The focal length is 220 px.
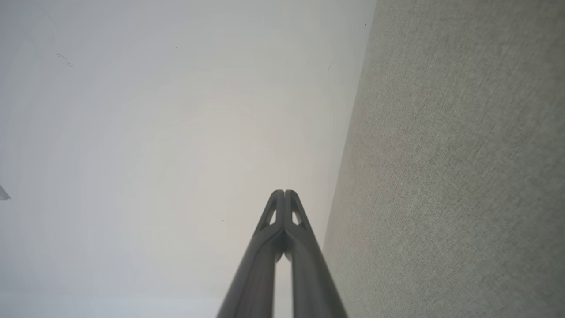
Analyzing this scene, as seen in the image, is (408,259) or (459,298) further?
(408,259)

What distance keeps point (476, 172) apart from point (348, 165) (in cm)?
24.1

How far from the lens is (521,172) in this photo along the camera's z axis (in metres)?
0.109

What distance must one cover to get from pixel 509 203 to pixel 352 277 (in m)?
0.277

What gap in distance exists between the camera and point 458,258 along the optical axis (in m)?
0.148

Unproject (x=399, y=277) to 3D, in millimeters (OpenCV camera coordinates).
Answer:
(118, 120, 215)

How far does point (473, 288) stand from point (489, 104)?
117mm

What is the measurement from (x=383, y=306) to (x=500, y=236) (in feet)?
0.583

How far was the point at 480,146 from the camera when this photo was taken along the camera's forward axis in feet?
0.436

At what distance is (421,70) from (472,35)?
51mm

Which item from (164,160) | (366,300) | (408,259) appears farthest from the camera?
(164,160)

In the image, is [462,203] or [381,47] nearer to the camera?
[462,203]

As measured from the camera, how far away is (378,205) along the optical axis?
10.21 inches

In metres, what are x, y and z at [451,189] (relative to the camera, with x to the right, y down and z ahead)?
(0.123, 0.024, 0.155)

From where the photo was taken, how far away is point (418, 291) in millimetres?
187

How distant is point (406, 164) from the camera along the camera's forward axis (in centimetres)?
20.7

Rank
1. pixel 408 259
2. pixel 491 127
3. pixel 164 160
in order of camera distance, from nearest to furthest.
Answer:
pixel 491 127 → pixel 408 259 → pixel 164 160

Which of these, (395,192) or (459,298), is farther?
(395,192)

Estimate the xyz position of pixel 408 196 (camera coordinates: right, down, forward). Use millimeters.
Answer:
(119, 37, 203)

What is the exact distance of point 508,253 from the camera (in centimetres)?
11.5

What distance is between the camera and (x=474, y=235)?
0.447ft

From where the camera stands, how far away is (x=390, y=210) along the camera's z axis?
0.232 meters

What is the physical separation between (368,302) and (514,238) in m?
0.226
